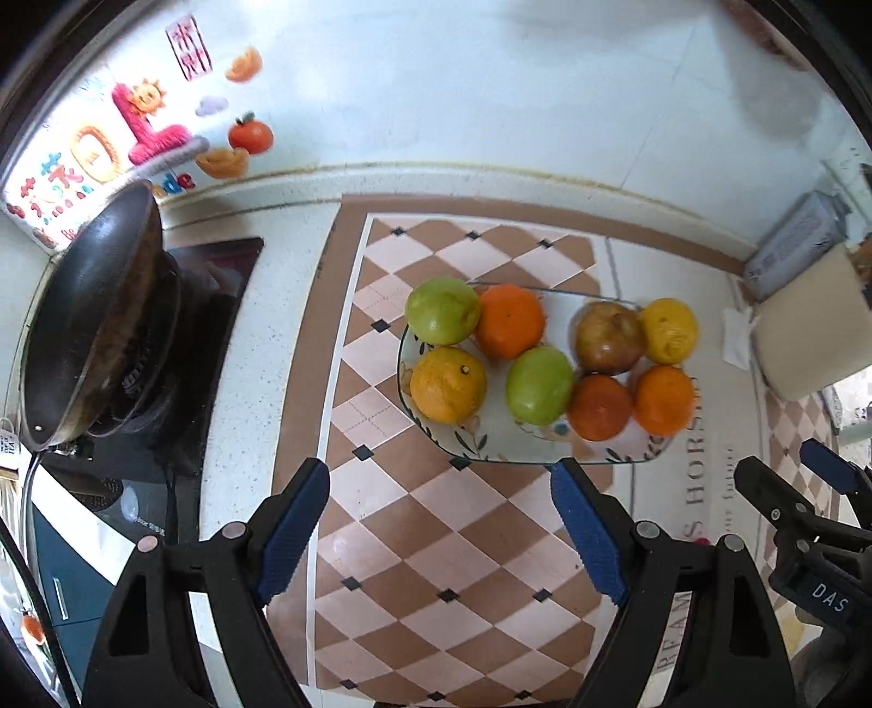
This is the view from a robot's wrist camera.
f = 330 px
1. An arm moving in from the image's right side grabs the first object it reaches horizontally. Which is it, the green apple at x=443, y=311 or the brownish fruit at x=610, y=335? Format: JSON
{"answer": "the brownish fruit"}
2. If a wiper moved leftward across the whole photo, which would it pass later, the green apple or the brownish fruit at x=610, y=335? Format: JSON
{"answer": "the green apple"}
